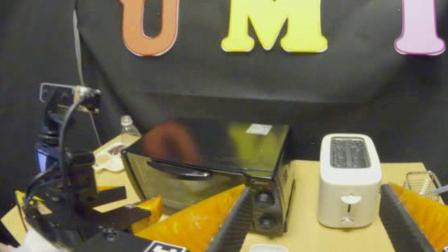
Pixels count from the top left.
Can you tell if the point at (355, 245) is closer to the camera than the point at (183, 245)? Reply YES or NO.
NO.
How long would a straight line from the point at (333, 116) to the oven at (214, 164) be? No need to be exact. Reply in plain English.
roughly 47 centimetres
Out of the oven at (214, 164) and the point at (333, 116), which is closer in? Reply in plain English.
The nearer one is the oven at (214, 164).
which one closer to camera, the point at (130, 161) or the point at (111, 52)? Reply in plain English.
The point at (130, 161) is closest.
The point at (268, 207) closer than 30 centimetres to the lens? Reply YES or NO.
NO.
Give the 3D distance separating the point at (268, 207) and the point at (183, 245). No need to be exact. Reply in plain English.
Estimated: 38 centimetres.
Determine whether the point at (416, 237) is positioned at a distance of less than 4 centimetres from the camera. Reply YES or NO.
NO.
